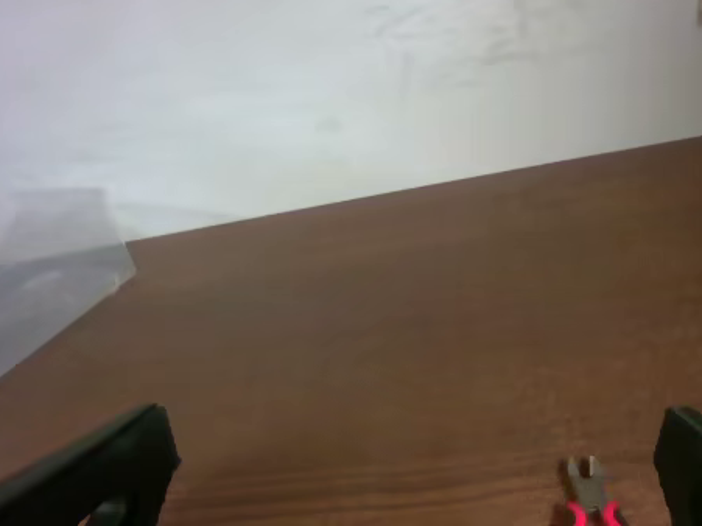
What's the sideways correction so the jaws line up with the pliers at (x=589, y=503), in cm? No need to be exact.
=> 9 centimetres right.
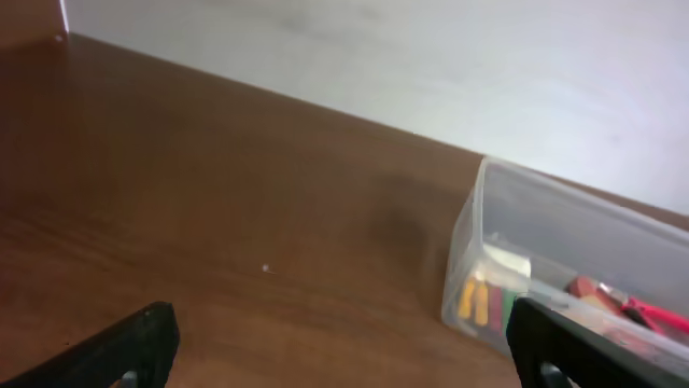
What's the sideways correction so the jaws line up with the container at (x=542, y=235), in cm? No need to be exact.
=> 24 centimetres right.
